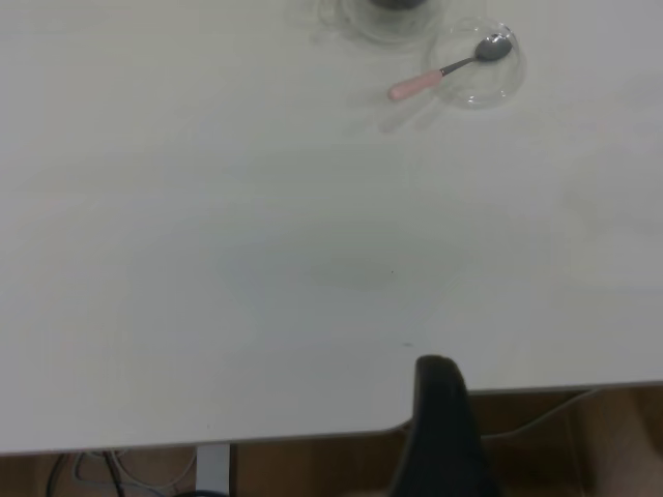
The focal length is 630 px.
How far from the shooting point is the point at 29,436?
46.1 centimetres

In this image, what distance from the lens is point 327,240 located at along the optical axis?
1.678 feet

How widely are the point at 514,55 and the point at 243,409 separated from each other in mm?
385

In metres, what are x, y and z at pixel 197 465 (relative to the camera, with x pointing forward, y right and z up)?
(1.196, -0.264, -0.393)

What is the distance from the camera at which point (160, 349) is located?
48.1 cm

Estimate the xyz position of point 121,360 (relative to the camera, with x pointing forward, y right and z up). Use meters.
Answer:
(0.479, -0.162, -0.079)

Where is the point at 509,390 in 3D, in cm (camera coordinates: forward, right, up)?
(47.0, 12.6, -10.0)

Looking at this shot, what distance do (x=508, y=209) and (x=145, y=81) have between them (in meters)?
0.337

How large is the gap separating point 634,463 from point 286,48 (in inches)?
40.44

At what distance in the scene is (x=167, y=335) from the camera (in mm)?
485

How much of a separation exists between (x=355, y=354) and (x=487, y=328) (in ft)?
0.335

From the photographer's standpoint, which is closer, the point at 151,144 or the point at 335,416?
the point at 335,416

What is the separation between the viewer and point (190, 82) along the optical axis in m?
0.570

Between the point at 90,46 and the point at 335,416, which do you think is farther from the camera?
the point at 90,46

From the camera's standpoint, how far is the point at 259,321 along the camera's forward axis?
0.488 metres

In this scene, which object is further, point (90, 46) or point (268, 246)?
point (90, 46)

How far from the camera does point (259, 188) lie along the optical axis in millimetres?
530

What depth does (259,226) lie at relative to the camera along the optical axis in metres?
0.517

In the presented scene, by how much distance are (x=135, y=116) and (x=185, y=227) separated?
0.391 ft

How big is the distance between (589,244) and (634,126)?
119 mm

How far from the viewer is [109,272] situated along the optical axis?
0.504m
